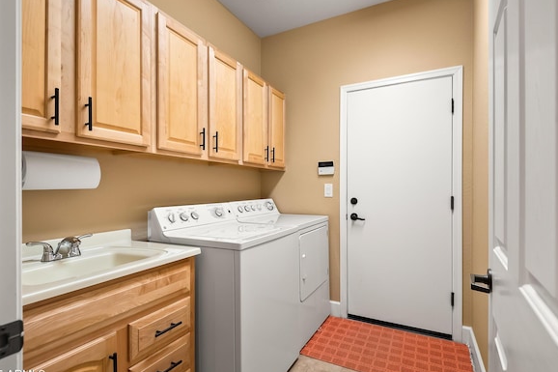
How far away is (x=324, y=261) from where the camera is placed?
2538 mm

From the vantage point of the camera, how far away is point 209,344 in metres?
1.48

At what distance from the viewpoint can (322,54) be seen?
2743mm

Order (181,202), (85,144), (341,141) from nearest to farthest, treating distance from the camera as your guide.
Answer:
(85,144) → (181,202) → (341,141)

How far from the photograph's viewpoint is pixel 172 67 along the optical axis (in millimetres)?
1623

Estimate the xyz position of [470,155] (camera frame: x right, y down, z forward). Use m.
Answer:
(1.50, -0.24, 2.14)

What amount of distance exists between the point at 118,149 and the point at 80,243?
53 cm

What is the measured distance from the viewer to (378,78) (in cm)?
248

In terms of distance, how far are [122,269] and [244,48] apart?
2441 millimetres

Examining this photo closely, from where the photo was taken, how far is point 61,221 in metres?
1.42

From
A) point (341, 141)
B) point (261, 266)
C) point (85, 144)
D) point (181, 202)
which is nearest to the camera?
point (85, 144)

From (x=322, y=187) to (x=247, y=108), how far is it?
3.42 feet

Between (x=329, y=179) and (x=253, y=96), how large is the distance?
41.1 inches

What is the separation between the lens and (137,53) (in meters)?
1.43

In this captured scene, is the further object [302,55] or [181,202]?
[302,55]

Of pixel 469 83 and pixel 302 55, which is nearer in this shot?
pixel 469 83

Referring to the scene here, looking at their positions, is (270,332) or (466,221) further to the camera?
(466,221)

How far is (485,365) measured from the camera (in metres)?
1.59

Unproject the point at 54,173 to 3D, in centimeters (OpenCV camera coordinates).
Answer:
(-99, -6, 125)

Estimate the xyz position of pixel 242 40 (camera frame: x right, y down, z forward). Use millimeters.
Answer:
(-358, -1458, 2791)

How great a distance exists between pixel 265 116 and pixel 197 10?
0.98 metres

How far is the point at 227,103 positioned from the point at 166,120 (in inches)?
23.4

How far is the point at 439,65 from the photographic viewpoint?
89.1 inches
